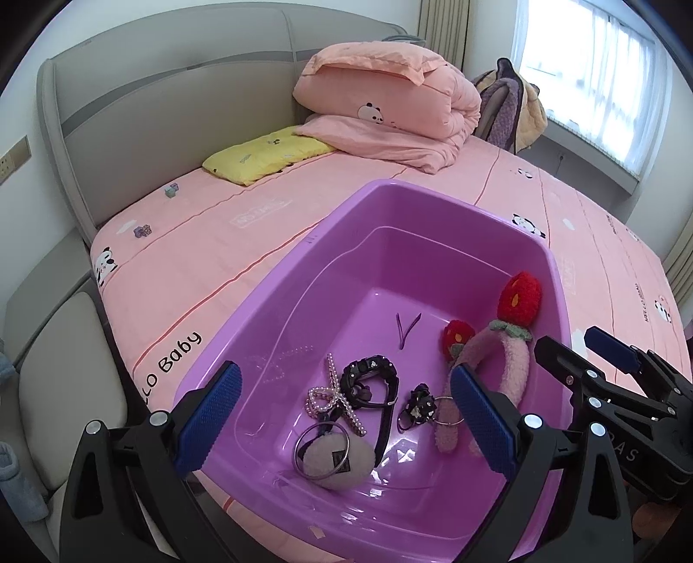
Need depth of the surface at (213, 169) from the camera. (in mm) about 691 mm
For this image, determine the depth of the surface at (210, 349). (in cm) about 15.0 cm
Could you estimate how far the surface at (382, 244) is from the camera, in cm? about 37.7 cm
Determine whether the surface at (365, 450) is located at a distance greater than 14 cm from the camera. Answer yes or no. yes
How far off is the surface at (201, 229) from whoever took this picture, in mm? about 520 mm
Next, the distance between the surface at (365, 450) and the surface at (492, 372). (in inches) about 6.6 in
